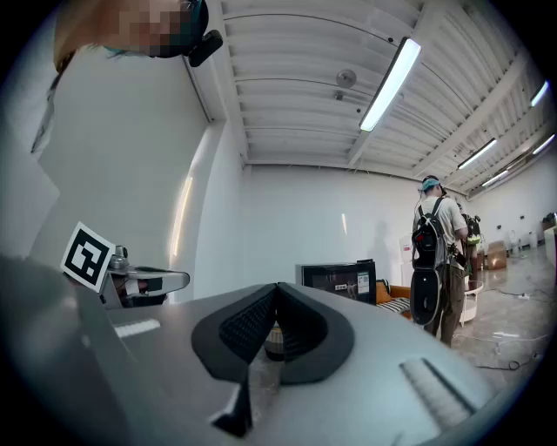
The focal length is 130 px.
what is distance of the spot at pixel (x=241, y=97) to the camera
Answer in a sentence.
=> From the lens, the spot at pixel (x=241, y=97) is about 1.26 m away.
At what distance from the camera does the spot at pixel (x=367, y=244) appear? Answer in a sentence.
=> From where the picture was taken, the spot at pixel (x=367, y=244) is about 1.88 m away.
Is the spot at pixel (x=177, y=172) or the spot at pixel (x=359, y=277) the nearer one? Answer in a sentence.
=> In the comparison between the spot at pixel (x=177, y=172) and the spot at pixel (x=359, y=277), the closer to the camera is the spot at pixel (x=359, y=277).
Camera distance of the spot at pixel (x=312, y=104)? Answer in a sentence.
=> The z-distance from the camera to the spot at pixel (x=312, y=104) is 1.35 m.
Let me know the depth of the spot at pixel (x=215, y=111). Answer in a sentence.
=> In camera coordinates, the spot at pixel (x=215, y=111) has a depth of 1.15 m.
